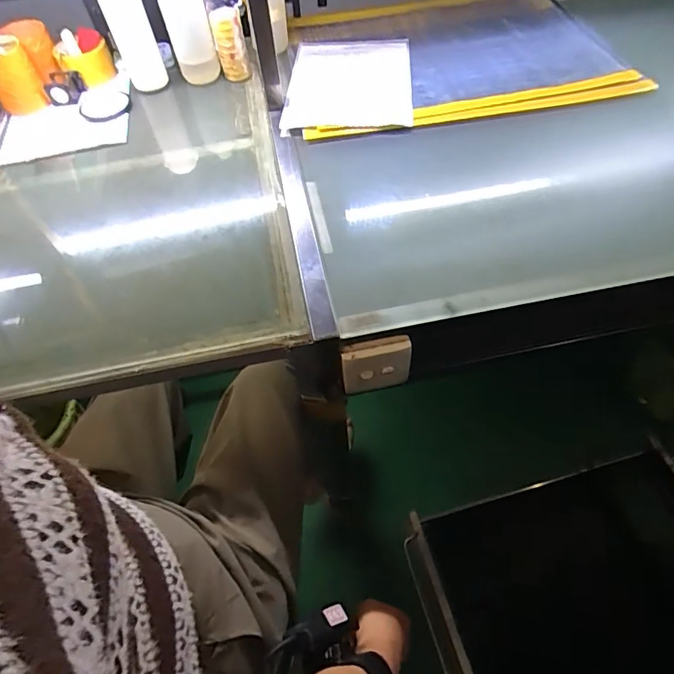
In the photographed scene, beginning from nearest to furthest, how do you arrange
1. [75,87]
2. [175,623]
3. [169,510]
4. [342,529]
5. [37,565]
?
[37,565]
[175,623]
[169,510]
[75,87]
[342,529]

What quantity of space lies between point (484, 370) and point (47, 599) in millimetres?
1349

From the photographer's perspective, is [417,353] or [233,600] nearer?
[233,600]

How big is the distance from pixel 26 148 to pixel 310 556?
103.6 cm

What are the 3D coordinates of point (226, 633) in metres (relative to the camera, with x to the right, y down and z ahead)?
(-0.097, 0.259, 0.403)

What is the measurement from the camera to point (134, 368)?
0.525 meters

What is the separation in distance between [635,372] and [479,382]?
0.405 m

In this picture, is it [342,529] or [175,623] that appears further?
[342,529]

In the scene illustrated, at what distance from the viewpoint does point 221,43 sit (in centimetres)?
77.5

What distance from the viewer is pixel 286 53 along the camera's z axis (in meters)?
0.868

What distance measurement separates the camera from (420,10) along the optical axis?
945 mm

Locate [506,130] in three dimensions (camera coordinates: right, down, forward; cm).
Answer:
(28.5, -34.7, 77.4)

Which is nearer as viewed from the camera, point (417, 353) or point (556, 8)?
point (417, 353)

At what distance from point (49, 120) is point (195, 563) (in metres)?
0.804

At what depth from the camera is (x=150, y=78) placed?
2.789 feet

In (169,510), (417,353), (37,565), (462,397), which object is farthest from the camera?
(462,397)

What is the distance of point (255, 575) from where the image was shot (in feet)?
1.520

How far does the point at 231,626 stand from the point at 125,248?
0.797 metres

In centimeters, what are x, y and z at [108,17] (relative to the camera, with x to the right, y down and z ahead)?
(-37.7, -52.7, 76.1)

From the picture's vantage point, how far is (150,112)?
0.831 metres

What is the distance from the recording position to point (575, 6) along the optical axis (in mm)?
959

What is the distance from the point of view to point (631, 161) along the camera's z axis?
2.973 ft

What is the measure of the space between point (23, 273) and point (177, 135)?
1.462 ft
